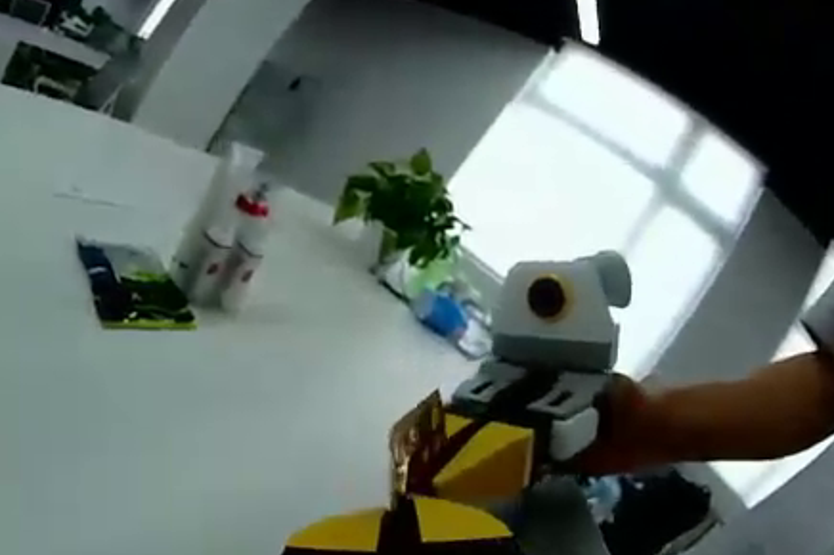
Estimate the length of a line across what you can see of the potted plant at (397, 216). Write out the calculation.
True size ≈ 36.1 cm
Edges: (371, 162), (421, 266)
Size in the image = √((421 − 371)² + (266 − 162)²) = 115 px
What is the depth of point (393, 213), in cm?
111.0
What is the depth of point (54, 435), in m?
0.184
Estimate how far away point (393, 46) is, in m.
2.672
